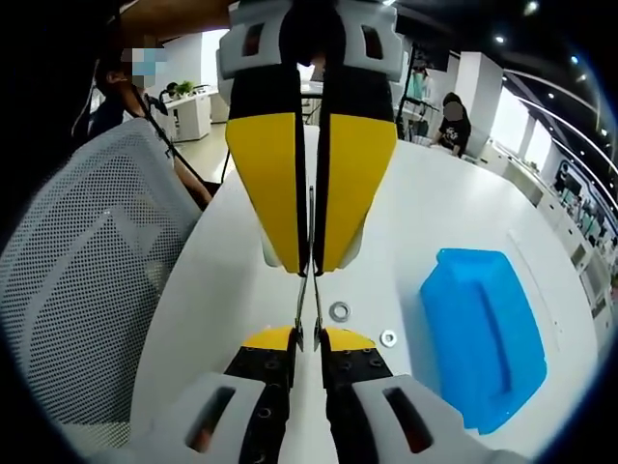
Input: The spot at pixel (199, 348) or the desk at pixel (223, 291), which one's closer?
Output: the spot at pixel (199, 348)
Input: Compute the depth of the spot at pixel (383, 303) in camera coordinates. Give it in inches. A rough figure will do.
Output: 7 inches
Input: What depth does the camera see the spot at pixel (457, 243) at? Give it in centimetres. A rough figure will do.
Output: 25 centimetres
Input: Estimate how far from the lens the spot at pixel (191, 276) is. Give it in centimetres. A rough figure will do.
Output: 17 centimetres
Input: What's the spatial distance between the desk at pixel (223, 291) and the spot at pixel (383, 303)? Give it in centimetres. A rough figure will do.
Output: 15 centimetres
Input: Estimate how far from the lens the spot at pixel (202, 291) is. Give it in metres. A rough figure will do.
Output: 0.16 metres
